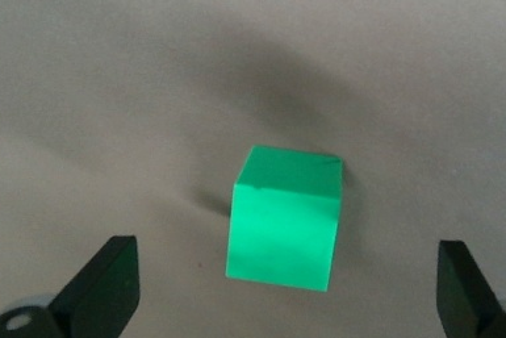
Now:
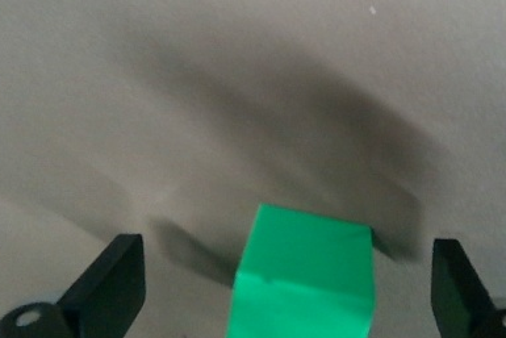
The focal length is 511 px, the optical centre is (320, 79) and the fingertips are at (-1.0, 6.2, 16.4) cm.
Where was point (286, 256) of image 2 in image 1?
[270, 178]
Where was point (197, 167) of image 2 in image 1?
[195, 126]
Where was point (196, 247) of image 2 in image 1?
[200, 190]
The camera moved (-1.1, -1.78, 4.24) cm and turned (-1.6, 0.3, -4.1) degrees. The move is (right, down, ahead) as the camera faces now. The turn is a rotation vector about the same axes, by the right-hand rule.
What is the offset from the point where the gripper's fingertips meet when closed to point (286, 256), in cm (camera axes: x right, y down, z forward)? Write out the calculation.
Match in image 1: (270, 178)
Lens distortion: small
Corrected for the turn = (270, 178) rotated by (1.6, -0.3, 4.1) degrees = (261, 159)
Shift in y = 159 − 256 = -97 px
Pixels from centre = 159 − 79 = 80 px
Depth = (focal length × move down − pixels from centre × move ahead) ÷ shift = (511 × (-1.78) − 80 × 4.24) ÷ (-97) = (-909.58 − 339.2) ÷ (-97) = -1248.78 ÷ (-97) = 12.9 cm
Right of the camera = (x − centre x) × depth ÷ focal length = (286 − 320) × 12.9 ÷ 511 = -0.9 cm
Down from the camera = (y − centre y) × depth ÷ focal length = (256 − 79) × 12.9 ÷ 511 = 4.5 cm
From the fingertips = (right, down, depth) − fingertips = (-0.9, 4.5, 12.9) − (-1.0, 6.2, 16.4) = (0.1, -1.7, -3.5) cm
Is that point where the fingertips would close? no
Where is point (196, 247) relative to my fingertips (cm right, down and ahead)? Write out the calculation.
Match in image 1: (200, 190)
Lens distortion: small
Corrected for the turn = (200, 190) rotated by (1.6, -0.3, 4.1) degrees = (191, 166)
Shift in y = 166 − 247 = -81 px
Pixels from centre = 166 − 79 = 87 px
Depth = (focal length × move down − pixels from centre × move ahead) ÷ shift = (511 × (-1.78) − 87 × 4.24) ÷ (-81) = (-909.58 − 368.88) ÷ (-81) = -1278.46 ÷ (-81) = 15.8 cm
Right of the camera = (x − centre x) × depth ÷ focal length = (196 − 320) × 15.8 ÷ 511 = -3.8 cm
Down from the camera = (y − centre y) × depth ÷ focal length = (247 − 79) × 15.8 ÷ 511 = 5.2 cm
From the fingertips = (right, down, depth) − fingertips = (-3.8, 5.2, 15.8) − (-1.0, 6.2, 16.4) = (-2.8, -1.0, -0.6) cm
Is that point where the fingertips would close? maybe
